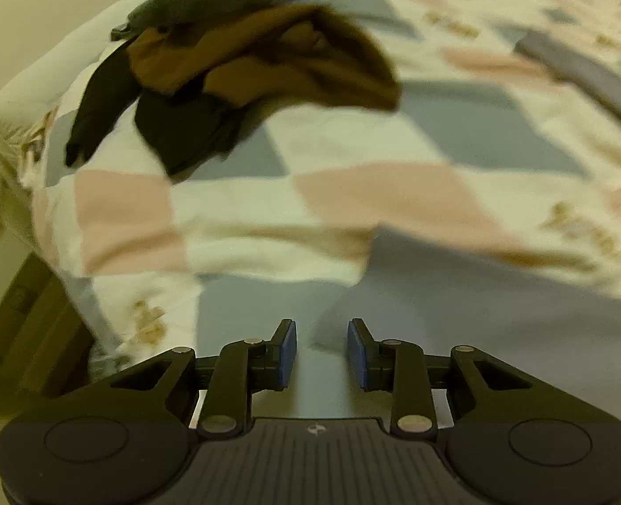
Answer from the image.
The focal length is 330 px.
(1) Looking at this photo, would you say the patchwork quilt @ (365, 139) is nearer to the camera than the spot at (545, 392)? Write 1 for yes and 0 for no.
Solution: 0
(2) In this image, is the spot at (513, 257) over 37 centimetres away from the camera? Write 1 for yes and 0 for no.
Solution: 0
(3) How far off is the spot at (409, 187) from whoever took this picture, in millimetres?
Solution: About 228 millimetres.
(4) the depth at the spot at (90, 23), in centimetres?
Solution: 52.7 centimetres.
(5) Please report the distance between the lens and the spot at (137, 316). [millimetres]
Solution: Somewhere near 251 millimetres.
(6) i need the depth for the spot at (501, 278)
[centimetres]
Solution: It's about 16.4 centimetres away.
